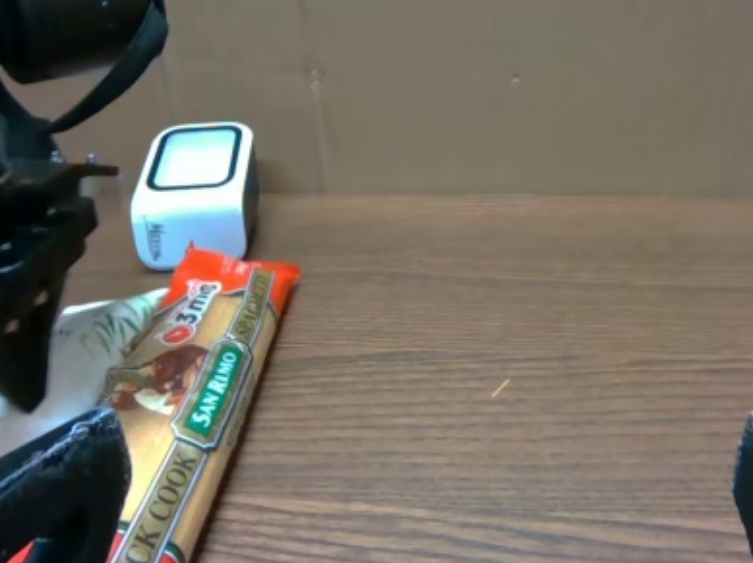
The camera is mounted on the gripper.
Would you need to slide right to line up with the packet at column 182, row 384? No
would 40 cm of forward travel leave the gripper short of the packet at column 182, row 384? No
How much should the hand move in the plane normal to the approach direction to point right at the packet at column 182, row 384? Left: 13.1 cm; down: 14.7 cm
